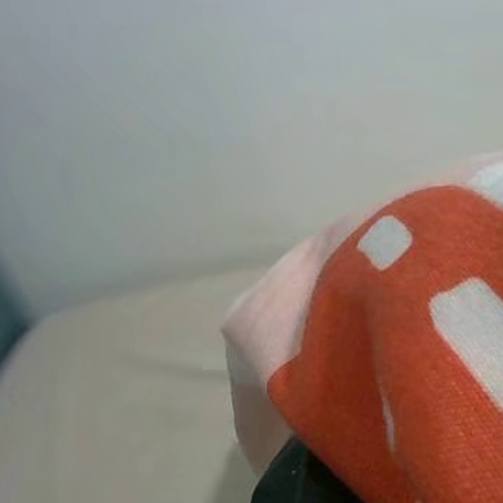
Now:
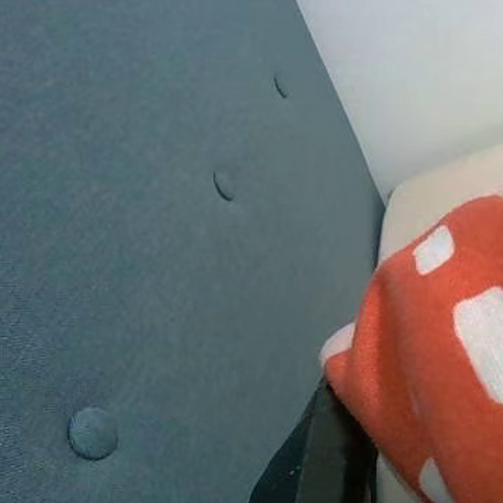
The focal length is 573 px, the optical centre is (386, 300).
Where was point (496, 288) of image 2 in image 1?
moved
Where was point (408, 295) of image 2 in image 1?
moved
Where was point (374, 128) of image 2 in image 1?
[61, 233]
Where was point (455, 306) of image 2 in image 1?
moved
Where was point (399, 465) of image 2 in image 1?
on the gripper
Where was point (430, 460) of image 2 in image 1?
on the gripper
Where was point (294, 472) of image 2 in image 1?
on the gripper
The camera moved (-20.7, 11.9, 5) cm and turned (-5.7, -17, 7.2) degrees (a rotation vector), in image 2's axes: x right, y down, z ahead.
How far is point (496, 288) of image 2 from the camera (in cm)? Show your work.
Match in image 1: it moved, so can't triangulate
Depth by eye ≈ 6.9 cm
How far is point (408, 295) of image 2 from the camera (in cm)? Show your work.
Match in image 1: it moved, so can't triangulate
Depth by eye ≈ 7.6 cm
